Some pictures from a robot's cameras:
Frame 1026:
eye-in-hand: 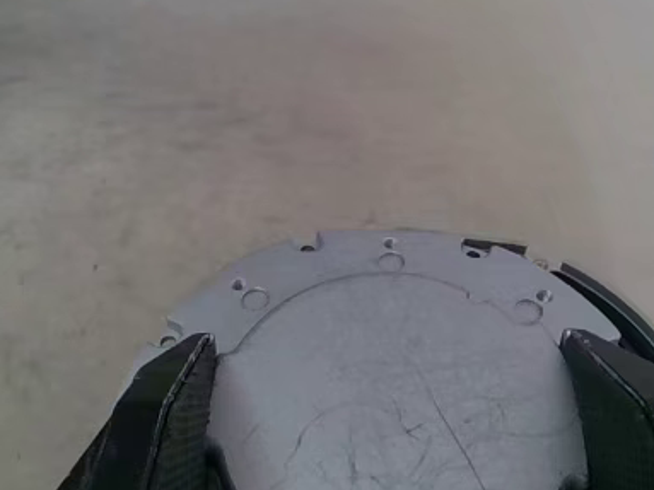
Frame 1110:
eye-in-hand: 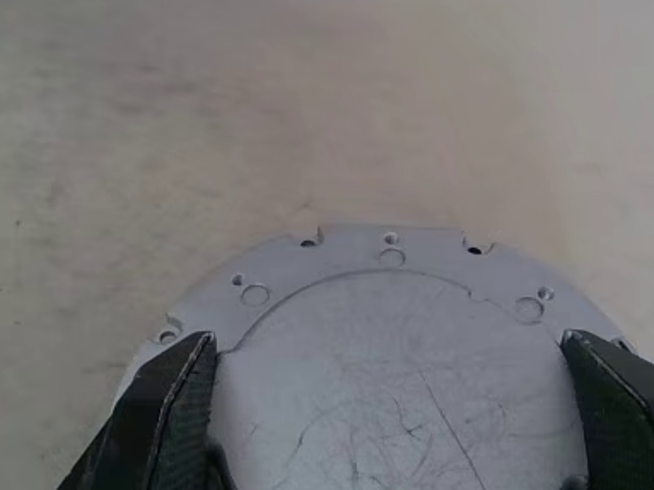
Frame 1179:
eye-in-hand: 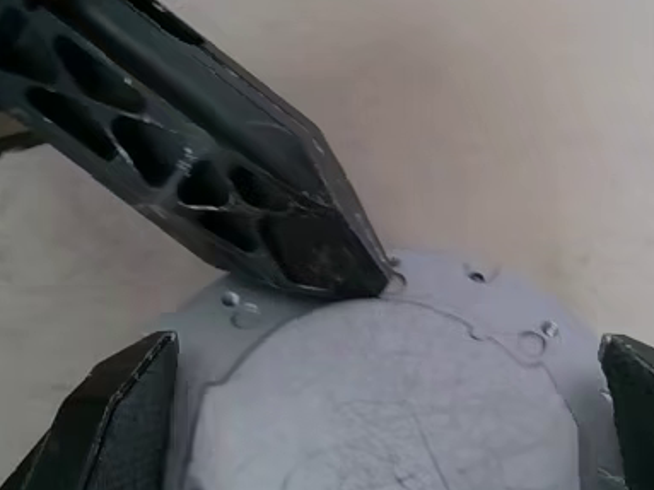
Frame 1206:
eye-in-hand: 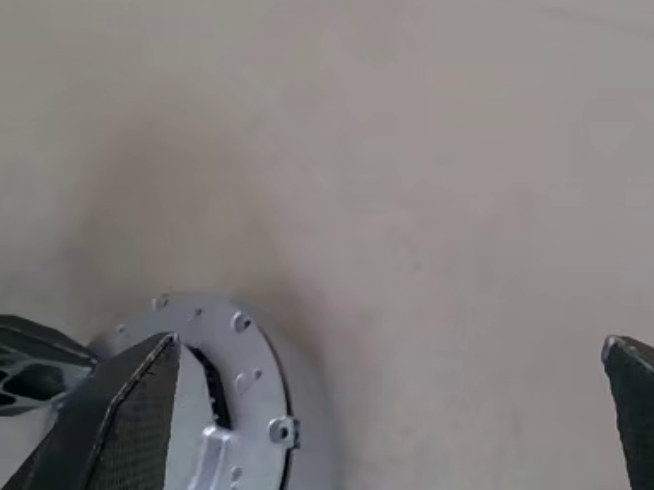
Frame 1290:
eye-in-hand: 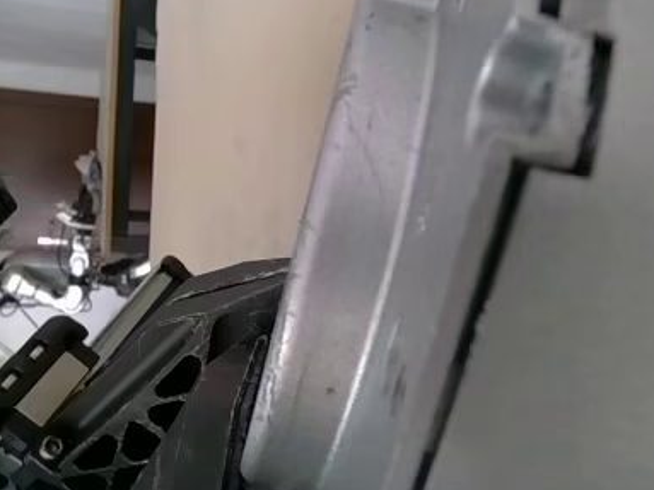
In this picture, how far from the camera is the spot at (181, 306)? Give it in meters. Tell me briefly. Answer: It's about 0.130 meters away.
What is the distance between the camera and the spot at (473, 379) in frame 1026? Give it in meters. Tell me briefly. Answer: Maybe 0.101 meters.
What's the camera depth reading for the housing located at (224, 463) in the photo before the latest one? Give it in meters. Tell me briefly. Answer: About 0.165 meters.
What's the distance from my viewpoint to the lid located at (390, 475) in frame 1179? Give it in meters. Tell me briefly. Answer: 0.088 meters from the camera.
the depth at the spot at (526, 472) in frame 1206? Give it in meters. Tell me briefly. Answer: Looks like 0.160 meters.
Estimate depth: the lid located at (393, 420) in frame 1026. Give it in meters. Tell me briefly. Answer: The depth is 0.096 meters.
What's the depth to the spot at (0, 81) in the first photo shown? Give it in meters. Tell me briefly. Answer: I'd say 0.236 meters.
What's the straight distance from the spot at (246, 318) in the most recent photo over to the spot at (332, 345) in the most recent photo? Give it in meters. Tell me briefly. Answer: Best guess: 0.059 meters.
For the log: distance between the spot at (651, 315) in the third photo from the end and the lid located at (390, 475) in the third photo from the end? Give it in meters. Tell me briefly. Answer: Around 0.090 meters.
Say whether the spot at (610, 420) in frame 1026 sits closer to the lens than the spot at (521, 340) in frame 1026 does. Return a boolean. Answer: True
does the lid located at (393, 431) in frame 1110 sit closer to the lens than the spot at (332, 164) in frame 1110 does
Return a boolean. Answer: True
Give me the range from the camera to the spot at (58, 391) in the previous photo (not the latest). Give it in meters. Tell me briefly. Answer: About 0.187 meters from the camera.
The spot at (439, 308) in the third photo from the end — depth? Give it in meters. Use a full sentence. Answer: The spot at (439, 308) in the third photo from the end sits about 0.108 meters away.
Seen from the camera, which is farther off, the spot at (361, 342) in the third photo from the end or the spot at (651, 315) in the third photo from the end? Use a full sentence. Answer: It's the spot at (651, 315) in the third photo from the end.
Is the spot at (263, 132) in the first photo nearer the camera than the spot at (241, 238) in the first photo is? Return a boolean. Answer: False
